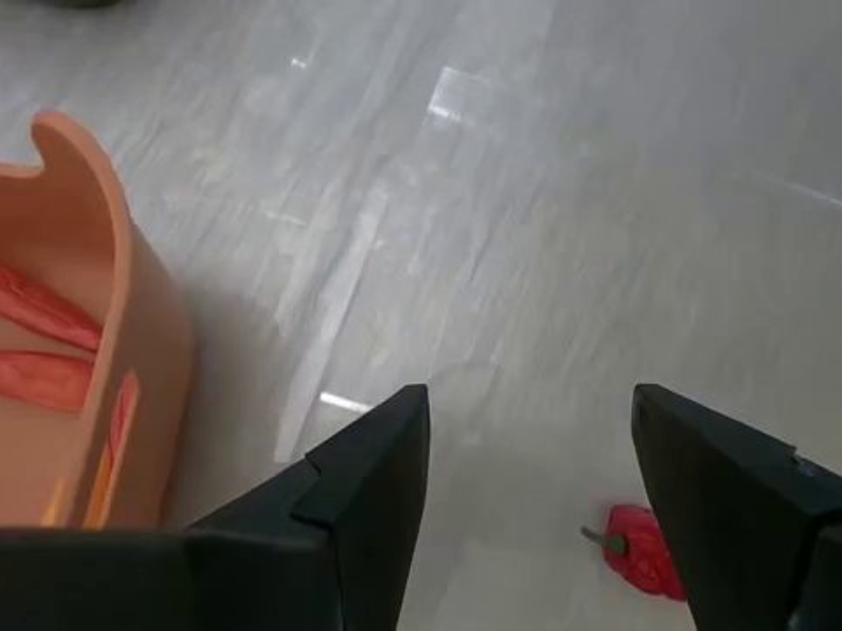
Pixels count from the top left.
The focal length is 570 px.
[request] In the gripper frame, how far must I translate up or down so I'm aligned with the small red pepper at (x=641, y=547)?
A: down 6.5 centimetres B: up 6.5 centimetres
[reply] A
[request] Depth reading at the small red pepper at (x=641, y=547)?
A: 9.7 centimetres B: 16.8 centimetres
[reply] B
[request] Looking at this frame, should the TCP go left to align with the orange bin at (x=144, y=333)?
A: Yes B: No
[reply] A
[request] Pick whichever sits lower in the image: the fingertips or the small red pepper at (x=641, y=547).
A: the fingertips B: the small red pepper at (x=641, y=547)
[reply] B
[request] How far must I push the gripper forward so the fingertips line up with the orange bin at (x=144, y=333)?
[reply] 1.6 centimetres
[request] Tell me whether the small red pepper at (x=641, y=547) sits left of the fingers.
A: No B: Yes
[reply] A
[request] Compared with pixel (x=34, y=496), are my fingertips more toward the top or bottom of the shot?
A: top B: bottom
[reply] A
